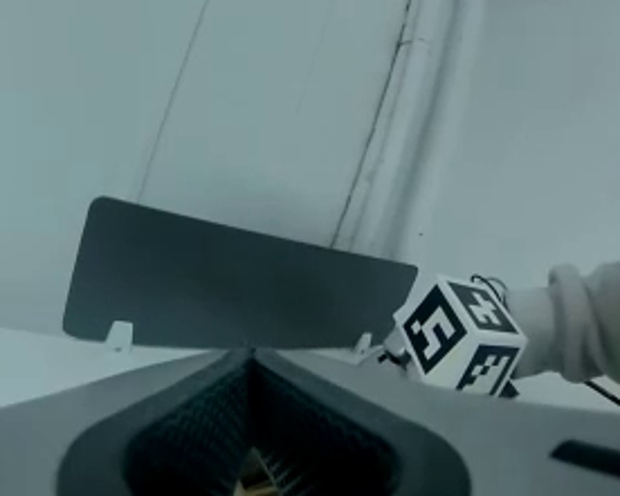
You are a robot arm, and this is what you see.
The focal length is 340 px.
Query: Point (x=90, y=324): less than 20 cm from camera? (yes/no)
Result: No
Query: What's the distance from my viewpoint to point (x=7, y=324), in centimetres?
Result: ~47.7 cm
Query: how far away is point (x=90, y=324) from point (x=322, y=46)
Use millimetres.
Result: ~729 mm
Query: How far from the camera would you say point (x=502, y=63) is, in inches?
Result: ~38.8 in
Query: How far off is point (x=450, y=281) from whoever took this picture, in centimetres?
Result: ~27.7 cm
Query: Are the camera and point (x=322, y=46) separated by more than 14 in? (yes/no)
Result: Yes
